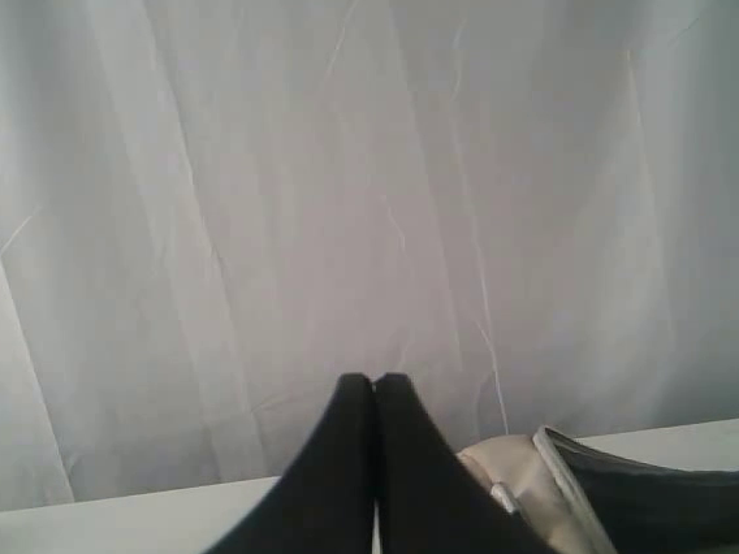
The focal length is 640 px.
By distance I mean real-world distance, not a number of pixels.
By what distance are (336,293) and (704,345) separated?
449 millimetres

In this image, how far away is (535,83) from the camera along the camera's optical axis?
70.4 cm

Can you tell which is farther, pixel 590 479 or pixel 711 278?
pixel 711 278

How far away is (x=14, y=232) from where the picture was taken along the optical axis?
0.759 metres

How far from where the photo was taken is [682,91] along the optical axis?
2.316 feet

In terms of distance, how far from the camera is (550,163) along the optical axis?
0.728 m

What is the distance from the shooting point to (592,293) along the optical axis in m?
0.770

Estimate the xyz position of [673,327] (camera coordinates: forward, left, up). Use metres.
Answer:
(0.782, -0.364, -0.060)

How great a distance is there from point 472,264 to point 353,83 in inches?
9.88

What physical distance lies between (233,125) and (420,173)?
220 mm

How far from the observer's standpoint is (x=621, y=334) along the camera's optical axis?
784 mm

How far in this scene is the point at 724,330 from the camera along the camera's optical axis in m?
0.783

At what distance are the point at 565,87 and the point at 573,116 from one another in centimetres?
3.3

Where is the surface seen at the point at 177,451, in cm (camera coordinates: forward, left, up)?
(82.9, 24.5, -22.2)

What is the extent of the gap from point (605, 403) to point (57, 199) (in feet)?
2.310

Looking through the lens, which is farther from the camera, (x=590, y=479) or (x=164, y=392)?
(x=164, y=392)

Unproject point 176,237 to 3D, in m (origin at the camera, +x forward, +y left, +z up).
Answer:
(0.756, 0.229, 0.047)

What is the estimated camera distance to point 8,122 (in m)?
0.725

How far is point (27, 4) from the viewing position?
0.689 m

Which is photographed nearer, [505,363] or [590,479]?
[590,479]

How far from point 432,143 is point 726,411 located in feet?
1.627
